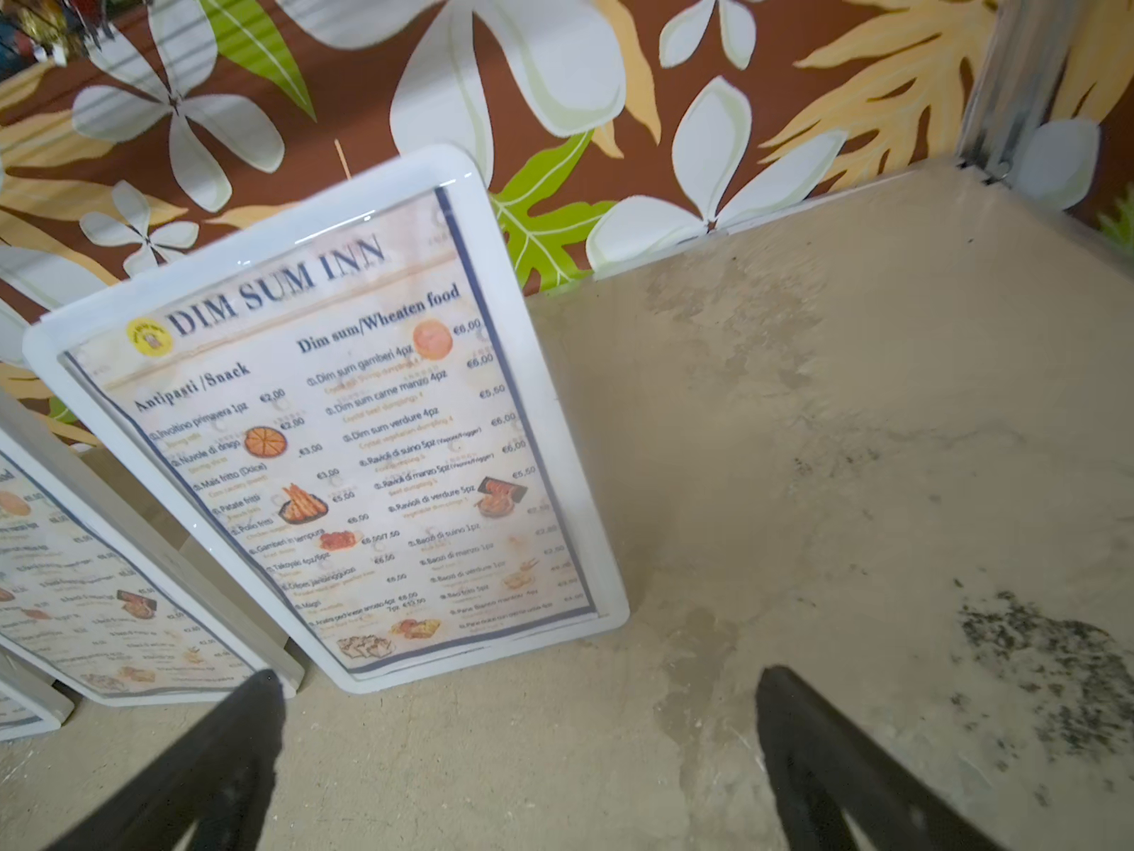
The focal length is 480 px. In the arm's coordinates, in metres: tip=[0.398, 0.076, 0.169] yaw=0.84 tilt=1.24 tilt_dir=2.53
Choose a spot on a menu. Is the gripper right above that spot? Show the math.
Menu: pixel (316, 394)
Where the gripper would land: (646, 811)
Offset right in the image: about -0.078 m
Offset up in the image: about 0.099 m
Image right, in the arm's axes = (cos(yaw), sin(yaw)) = (cos(0.84), sin(0.84)) = (0.667, 0.745)
Image up, in the arm's axes = (-sin(yaw), cos(yaw)) = (-0.745, 0.667)
Move = offset right * image right + offset up * image up = -0.078 * (0.667, 0.745) + 0.099 * (-0.745, 0.667) = (-0.126, 0.008) m
New position = tip + move = (0.398, 0.076) + (-0.126, 0.008) = (0.272, 0.084) m
Distance to move = sqrt((-0.126)^2 + 0.008^2) = 0.126 m
Lined up (within 0.02 m)? 0.126 >= 0.02, so no
